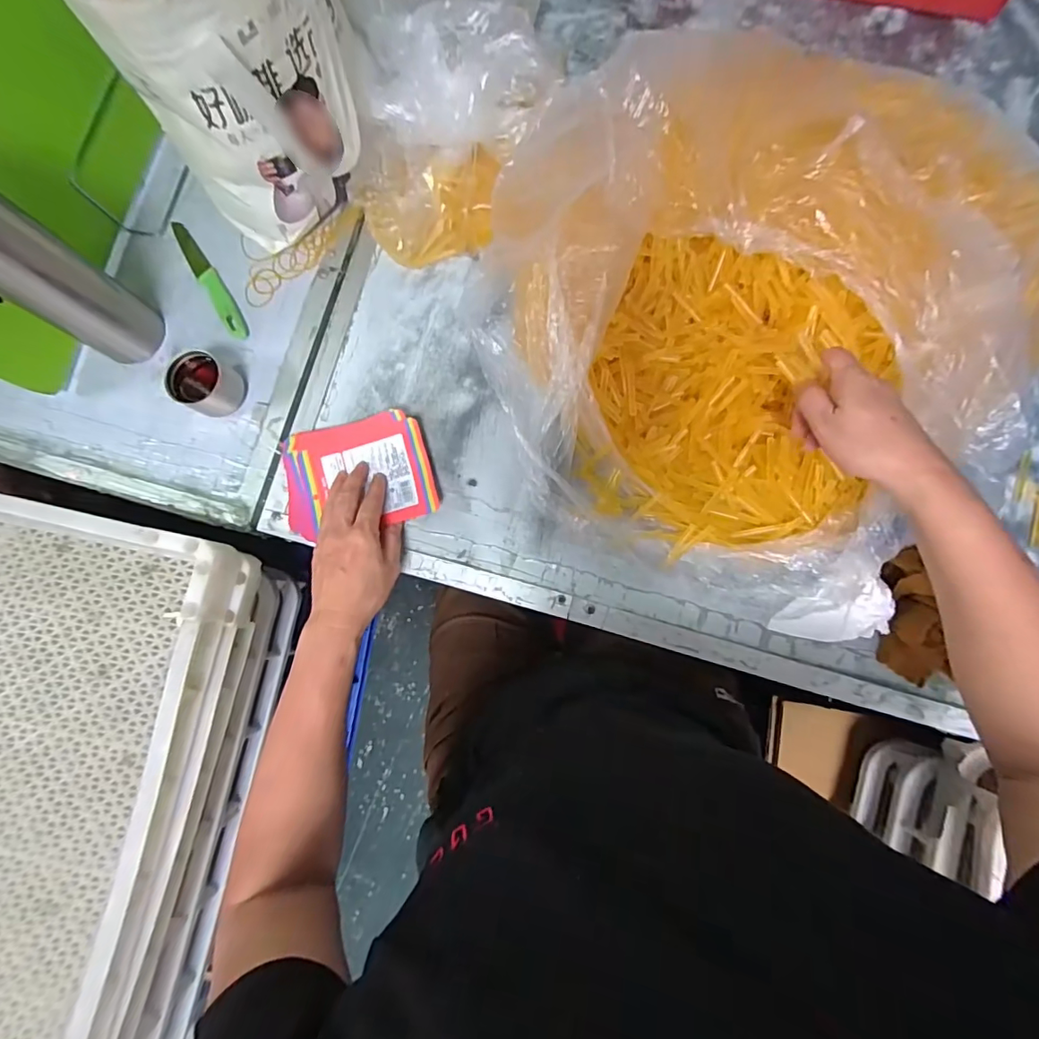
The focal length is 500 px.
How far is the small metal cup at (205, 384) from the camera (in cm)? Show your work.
Edges: (167, 367), (244, 402)
Real span ≈ 9.2 cm
Span in the image = √((244 - 167)² + (402 - 367)²) = 85 px
Distance = focal length · real span / span in the image = 500 · 9.2 / 85 = 54.1 cm
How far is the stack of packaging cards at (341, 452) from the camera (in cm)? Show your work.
Edges: (288, 501), (433, 465)
Real span ≈ 16.3 cm
Span in the image = √((433 - 288)² + (501 - 465)²) = 149 px
Distance = focal length · real span / span in the image = 500 · 16.3 / 149 = 54.7 cm
